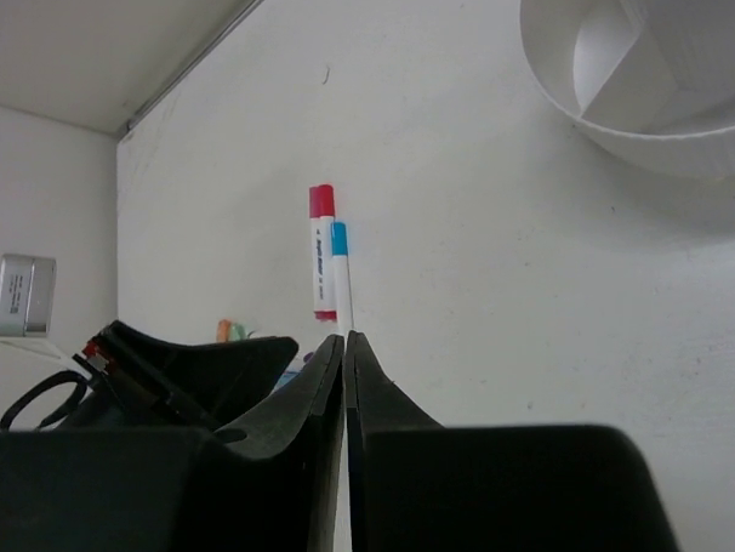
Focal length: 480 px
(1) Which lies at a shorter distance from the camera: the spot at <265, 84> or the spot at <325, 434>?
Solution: Out of the spot at <265, 84> and the spot at <325, 434>, closest to the camera is the spot at <325, 434>.
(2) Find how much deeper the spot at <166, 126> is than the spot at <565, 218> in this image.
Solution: Seen from the camera, the spot at <166, 126> lies further off than the spot at <565, 218> by about 389 millimeters.
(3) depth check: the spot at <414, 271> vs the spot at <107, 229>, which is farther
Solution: As for the spot at <414, 271> and the spot at <107, 229>, the farther away is the spot at <107, 229>.
